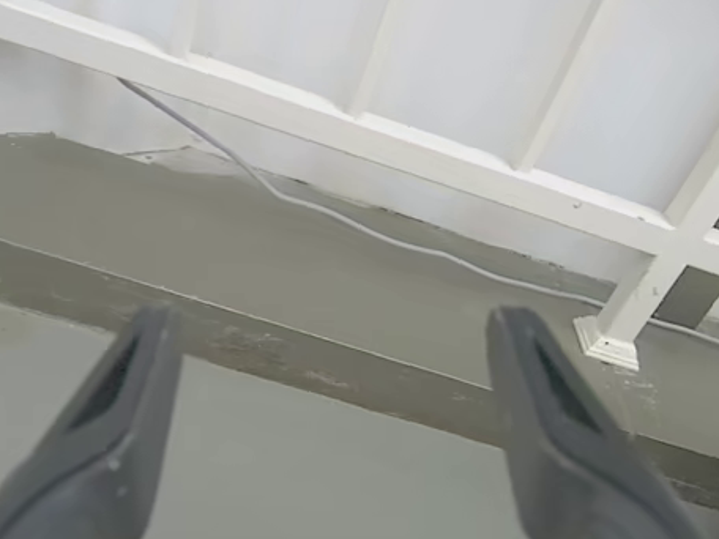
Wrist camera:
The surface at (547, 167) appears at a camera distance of 111.2 centimeters.
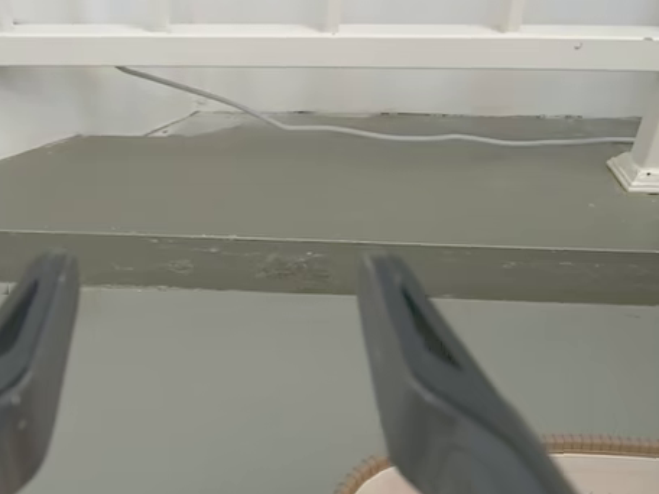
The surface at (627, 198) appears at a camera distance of 91.0 centimeters.
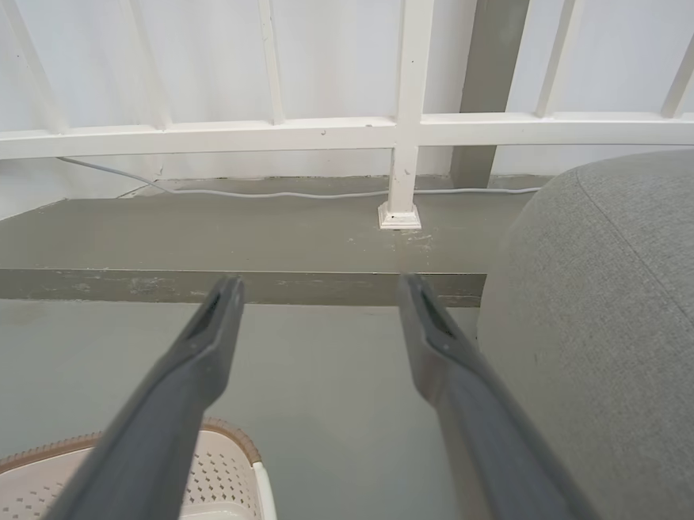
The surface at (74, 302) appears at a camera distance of 66.5 centimeters.
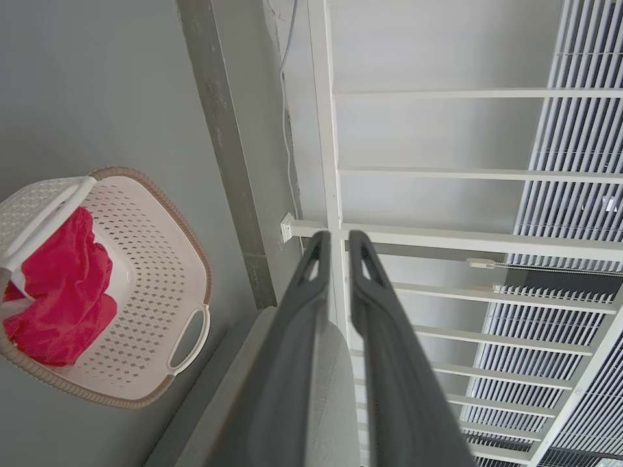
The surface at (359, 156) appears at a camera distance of 106.6 centimeters.
